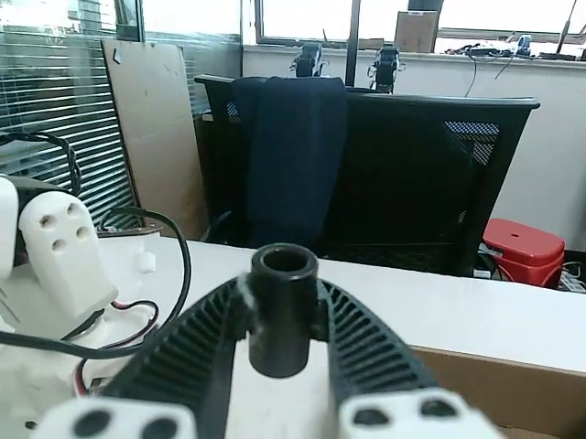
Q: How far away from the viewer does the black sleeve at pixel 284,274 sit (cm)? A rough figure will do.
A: Estimated at 12 centimeters.
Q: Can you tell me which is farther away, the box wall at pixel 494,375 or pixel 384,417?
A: That's the box wall at pixel 494,375.
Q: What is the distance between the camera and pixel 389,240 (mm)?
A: The depth is 794 millimeters.
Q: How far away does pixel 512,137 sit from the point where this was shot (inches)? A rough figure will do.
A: It's 25 inches away.
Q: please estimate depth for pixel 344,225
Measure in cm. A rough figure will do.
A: The depth is 76 centimeters.
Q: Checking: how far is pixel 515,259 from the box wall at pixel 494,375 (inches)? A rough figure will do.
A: roughly 55 inches
